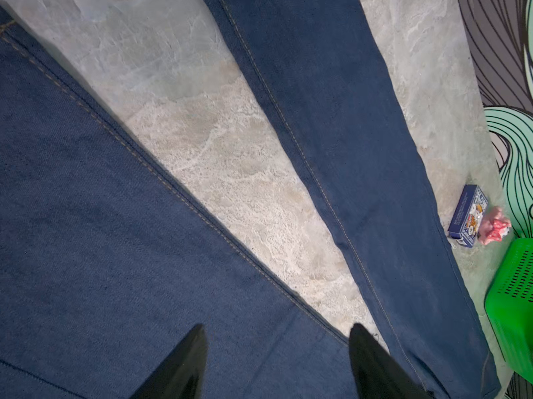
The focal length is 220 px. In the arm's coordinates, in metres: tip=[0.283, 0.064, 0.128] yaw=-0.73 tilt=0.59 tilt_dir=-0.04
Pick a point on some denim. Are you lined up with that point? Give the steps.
Denim: at (303, 49)
Where the gripper would land: (213, 253)
Error right in the image ~ 0.093 m
Error up in the image ~ 0.181 m
Image right, in the arm's axes = (cos(yaw), sin(yaw)) = (cos(-0.73), sin(-0.73)) = (0.745, -0.667)
Image up, in the arm's axes = (-sin(yaw), cos(yaw)) = (0.667, 0.745)
Move = error right * image right + error up * image up = 0.093 * (0.745, -0.667) + 0.181 * (0.667, 0.745) = (0.190, 0.073) m
Goal = tip + move = (0.283, 0.064) + (0.190, 0.073) = (0.473, 0.137) m
Length of the move = sqrt(0.190**2 + 0.073**2) = 0.204 m
Lined up (within 0.02 m)? 0.204 >= 0.02, so no
